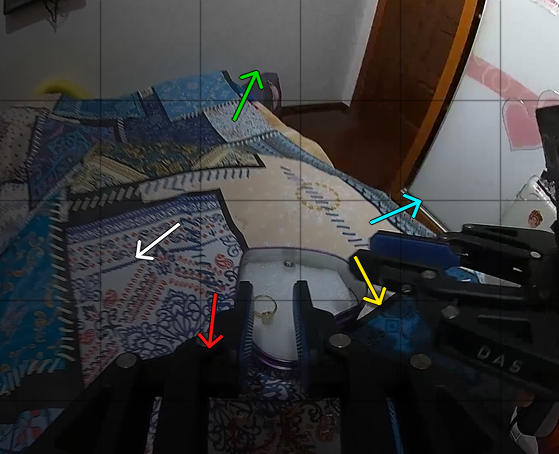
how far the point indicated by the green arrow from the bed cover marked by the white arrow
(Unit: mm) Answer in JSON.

{"value_mm": 1564}

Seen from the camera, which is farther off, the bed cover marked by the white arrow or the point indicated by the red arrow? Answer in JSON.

{"value": "bed cover marked by the white arrow"}

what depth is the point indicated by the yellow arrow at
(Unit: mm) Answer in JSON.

{"value_mm": 212}

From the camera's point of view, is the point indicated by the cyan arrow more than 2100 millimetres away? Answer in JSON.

{"value": false}

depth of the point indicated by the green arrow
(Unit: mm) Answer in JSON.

{"value_mm": 1429}

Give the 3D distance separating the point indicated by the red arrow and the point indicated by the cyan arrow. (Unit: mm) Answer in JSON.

{"value_mm": 1338}

